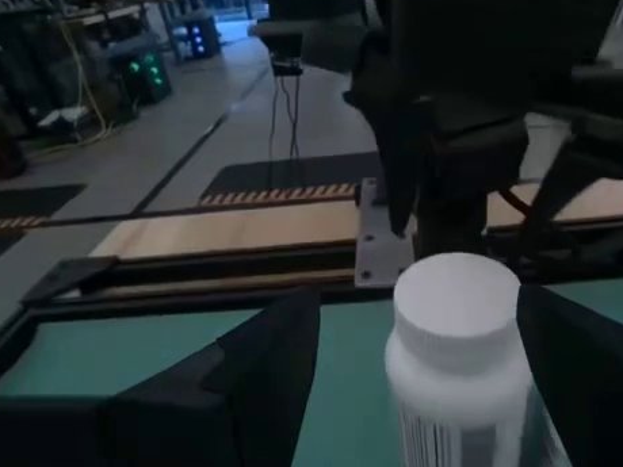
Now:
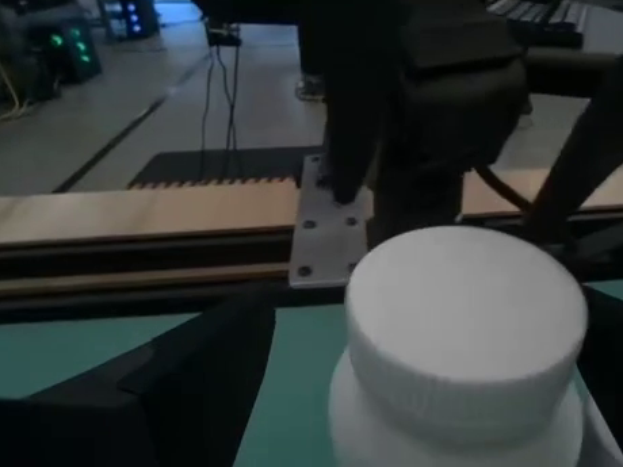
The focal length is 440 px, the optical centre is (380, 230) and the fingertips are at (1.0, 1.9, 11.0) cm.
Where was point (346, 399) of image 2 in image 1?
[397, 351]
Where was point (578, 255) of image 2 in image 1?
[583, 258]
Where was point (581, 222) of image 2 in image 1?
[585, 231]
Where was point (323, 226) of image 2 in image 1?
[379, 239]
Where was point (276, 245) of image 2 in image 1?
[345, 254]
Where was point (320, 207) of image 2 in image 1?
[376, 224]
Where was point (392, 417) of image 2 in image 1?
[422, 356]
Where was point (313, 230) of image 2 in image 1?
[371, 243]
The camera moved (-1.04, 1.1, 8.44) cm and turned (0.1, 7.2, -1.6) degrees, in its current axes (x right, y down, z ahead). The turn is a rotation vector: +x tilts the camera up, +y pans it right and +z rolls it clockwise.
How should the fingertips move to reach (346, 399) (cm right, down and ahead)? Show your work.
In image 1: (397, 351)
Lens distortion: small
Without the rotation = (397, 351) rotated by (-0.1, -7.2, 1.6) degrees = (338, 352)
Parallax in y = 352 - 399 = -47 px
Pixels from centre = 352 - 230 = 122 px
Depth = (focal length * move down - pixels from centre * move ahead) / parallax = (440 * 1.1 - 122 * 8.44) / (-47) = (484 - 1029.68) / (-47) = -545.68 / (-47) = 11.6 cm
Right of the camera = (x - centre x) * depth / focal length = (346 - 380) * 11.6 / 440 = -0.9 cm
Down from the camera = (y - centre y) * depth / focal length = (399 - 230) * 11.6 / 440 = 4.5 cm
From the fingertips = (right, down, depth) - fingertips = (-0.9, 4.5, 11.6) - (1.0, 1.9, 11.0) = (-1.9, 2.6, 0.6) cm
If I closed now, would that point be between the fingertips? no
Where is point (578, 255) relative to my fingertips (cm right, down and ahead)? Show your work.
In image 1: (583, 258)
Lens distortion: small
Without the rotation = (583, 258) rotated by (-0.1, -7.2, 1.6) degrees = (519, 262)
Parallax in x = 519 - 578 = -59 px
Pixels from centre = 519 - 380 = 139 px
Depth = (focal length * move right - pixels from centre * move ahead) / parallax = (440 * (-1.04) - 139 * 8.44) / (-59) = (-457.6 - 1173.16) / (-59) = -1630.76 / (-59) = 27.6 cm
Right of the camera ~ 12.6 cm
Down from the camera ~ 1.6 cm
From the fingertips = (right, down, depth) - fingertips = (12.6, 1.6, 27.6) - (1.0, 1.9, 11.0) = (11.6, -0.3, 16.6) cm
If I closed now, would that point be between the fingertips? no
